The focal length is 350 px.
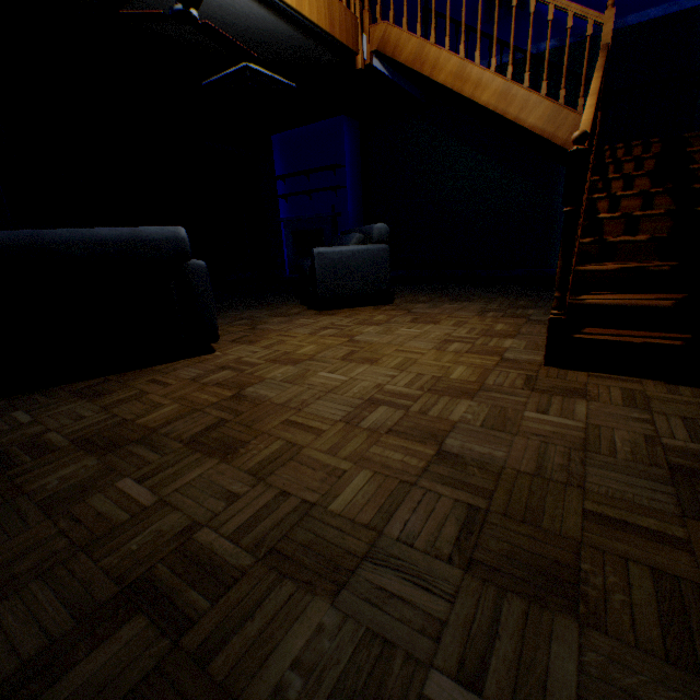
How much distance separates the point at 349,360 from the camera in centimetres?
256

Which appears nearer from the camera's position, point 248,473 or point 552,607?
point 552,607

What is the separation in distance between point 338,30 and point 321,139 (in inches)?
125

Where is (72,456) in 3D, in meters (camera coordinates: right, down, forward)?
(-1.22, 0.47, 1.54)

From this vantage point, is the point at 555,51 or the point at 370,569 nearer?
the point at 370,569

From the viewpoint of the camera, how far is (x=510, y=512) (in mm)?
1096

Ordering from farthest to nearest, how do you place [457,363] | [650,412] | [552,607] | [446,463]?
[457,363] → [650,412] → [446,463] → [552,607]

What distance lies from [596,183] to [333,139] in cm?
544

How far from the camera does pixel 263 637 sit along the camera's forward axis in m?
0.79

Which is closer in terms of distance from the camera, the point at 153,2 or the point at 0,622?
the point at 0,622

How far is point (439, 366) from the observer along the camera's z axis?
2328mm

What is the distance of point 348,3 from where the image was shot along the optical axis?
21.7 feet

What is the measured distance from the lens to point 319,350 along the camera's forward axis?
111 inches

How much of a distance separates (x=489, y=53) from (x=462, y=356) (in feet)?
20.6

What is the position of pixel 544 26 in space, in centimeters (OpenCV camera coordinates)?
(302, -504, 545)

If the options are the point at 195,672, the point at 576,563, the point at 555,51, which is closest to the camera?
the point at 195,672

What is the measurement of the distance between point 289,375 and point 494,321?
2.17 m

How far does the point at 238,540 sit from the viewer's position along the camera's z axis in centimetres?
105

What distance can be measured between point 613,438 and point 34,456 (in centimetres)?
250

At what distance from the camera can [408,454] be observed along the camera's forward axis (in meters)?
1.42

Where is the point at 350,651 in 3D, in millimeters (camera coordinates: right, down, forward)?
(1, 648, 752)

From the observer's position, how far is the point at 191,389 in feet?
7.20

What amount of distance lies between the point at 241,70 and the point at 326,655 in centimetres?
638
